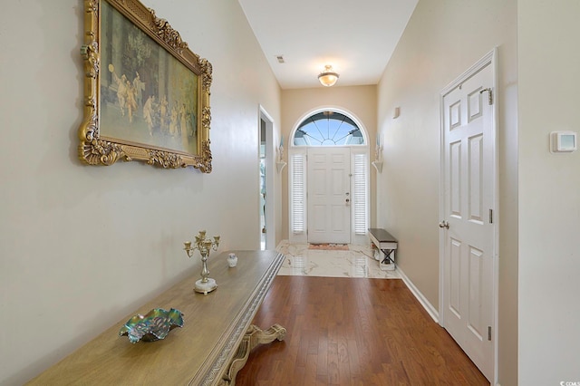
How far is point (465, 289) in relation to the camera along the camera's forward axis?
2154 mm

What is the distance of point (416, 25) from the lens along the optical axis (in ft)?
10.6

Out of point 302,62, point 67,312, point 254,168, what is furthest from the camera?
point 302,62

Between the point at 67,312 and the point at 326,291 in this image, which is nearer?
the point at 67,312

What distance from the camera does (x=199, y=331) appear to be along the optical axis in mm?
1104

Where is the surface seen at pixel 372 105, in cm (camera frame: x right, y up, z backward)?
(170, 180, -588)

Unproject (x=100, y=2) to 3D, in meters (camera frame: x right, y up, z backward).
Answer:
(-0.73, 0.73, -1.09)

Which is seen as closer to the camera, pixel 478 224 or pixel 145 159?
pixel 145 159

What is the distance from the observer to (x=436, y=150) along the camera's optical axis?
8.77 ft

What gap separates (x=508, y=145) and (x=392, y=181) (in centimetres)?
292

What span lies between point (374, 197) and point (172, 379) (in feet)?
18.1

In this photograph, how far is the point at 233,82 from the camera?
9.27 feet

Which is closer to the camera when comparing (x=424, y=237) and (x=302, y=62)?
(x=424, y=237)

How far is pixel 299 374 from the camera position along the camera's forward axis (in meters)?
1.93

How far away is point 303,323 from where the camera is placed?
2662mm

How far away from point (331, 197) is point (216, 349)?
17.3ft

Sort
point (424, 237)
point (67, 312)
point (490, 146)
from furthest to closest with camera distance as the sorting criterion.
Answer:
point (424, 237)
point (490, 146)
point (67, 312)

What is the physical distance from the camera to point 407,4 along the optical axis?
3174 mm

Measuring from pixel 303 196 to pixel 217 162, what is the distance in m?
3.89

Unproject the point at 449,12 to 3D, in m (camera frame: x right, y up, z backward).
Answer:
(1.32, 1.49, -2.36)

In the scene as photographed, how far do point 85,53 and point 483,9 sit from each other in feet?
7.42

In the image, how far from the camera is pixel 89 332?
110 cm

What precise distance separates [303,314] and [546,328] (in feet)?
6.07
